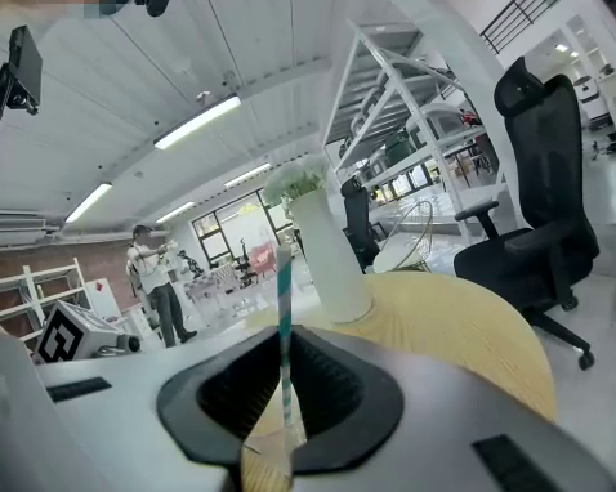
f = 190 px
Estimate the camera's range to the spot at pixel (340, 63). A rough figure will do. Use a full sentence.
In this image, the depth of the spot at pixel (340, 63) is roughly 197 cm.
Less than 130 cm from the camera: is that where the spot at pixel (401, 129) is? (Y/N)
N
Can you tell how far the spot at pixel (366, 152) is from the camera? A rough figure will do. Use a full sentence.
The camera sees the spot at pixel (366, 152) at a depth of 229 cm.
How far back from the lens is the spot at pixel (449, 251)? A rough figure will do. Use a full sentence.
From the viewpoint of this photo, the spot at pixel (449, 251) is 177 cm away.
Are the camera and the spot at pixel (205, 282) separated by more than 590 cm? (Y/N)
N
